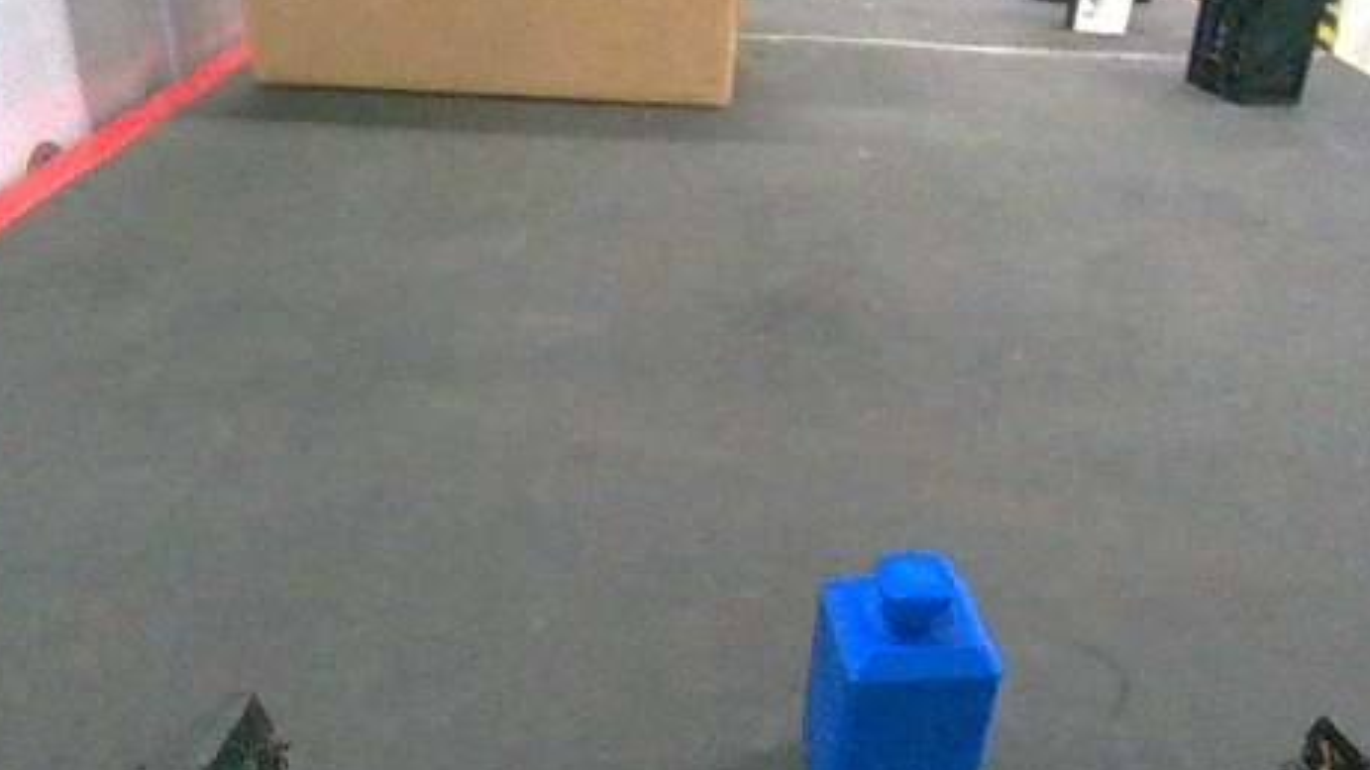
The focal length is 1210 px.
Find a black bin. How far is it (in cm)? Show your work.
Pixel: (1267, 1)
Edges: (1197, 27), (1316, 31)
Apparent size = √((1316 − 1197)² + (31 − 27)²) = 119 px
Actual size ≈ 12.3 cm
Distance from the camera = focal length × actual size ÷ apparent size = 1210 × 12.3 ÷ 119 = 125.1 cm
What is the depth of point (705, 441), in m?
0.586
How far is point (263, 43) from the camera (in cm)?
111.8
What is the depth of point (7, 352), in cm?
64.9
